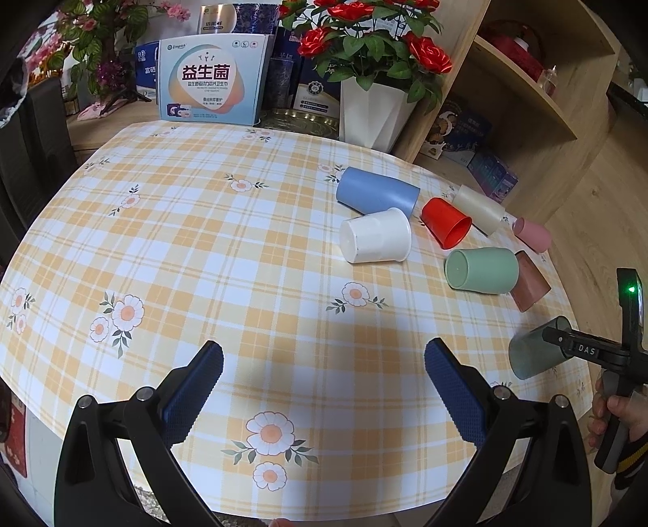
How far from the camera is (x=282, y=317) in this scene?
23.5 centimetres

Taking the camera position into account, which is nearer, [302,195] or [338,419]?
[338,419]

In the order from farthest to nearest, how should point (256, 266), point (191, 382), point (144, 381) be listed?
point (256, 266) > point (144, 381) > point (191, 382)

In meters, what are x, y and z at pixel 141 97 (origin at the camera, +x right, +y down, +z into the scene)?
(-0.641, -0.608, 0.546)

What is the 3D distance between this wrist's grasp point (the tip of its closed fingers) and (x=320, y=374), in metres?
0.10

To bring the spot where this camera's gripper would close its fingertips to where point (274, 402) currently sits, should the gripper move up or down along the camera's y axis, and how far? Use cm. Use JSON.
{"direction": "down", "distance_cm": 7.7}

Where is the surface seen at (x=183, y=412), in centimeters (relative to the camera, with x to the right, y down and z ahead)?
(-4.8, 5.0, 6.6)

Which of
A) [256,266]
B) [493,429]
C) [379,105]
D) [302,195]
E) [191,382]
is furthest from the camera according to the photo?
[379,105]

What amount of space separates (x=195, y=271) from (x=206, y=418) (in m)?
0.15

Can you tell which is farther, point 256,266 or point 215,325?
point 256,266

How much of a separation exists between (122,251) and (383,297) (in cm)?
31.4

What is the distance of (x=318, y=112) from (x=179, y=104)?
15.92 inches

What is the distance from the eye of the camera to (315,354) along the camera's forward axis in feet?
0.72

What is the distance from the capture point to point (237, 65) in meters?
0.39

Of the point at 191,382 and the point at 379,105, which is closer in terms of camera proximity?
the point at 191,382

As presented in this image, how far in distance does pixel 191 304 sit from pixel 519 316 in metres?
0.49

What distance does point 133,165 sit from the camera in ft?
1.02

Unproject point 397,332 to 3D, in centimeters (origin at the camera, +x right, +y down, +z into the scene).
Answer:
(8.1, 6.8, 25.6)

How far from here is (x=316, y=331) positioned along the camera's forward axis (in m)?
0.23

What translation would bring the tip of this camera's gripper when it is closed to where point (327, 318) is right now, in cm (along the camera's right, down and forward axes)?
(0.5, 1.4, 11.6)

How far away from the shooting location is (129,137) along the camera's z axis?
36.2 centimetres

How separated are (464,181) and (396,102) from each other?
41.5 cm

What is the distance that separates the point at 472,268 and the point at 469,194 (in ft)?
0.74

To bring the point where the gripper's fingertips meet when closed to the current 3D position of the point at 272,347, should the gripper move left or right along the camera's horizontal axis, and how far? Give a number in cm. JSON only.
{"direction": "left", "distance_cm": 4.5}

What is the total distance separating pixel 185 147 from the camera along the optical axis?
0.37m

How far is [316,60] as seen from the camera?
335mm

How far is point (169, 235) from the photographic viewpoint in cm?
25.4
